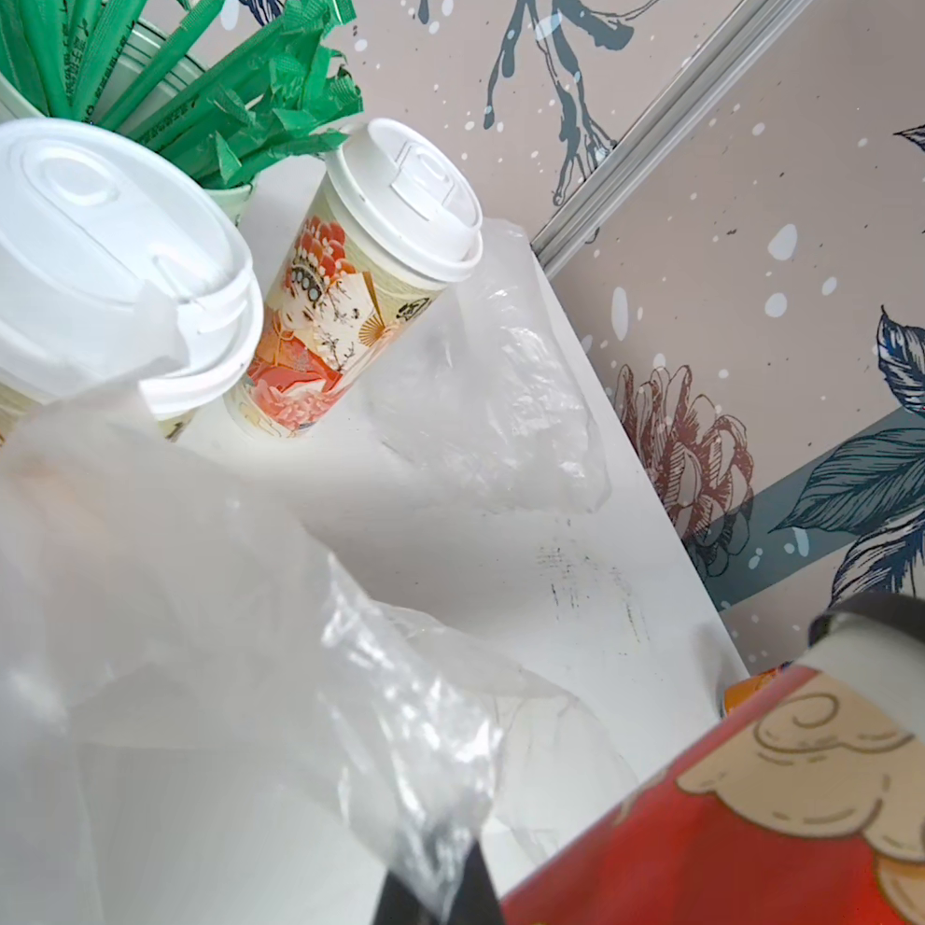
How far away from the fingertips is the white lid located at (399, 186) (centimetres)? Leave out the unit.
25.9
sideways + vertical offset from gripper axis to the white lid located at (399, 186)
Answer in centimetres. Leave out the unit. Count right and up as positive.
[-1.3, 7.2]
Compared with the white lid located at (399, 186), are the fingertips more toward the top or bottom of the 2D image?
bottom
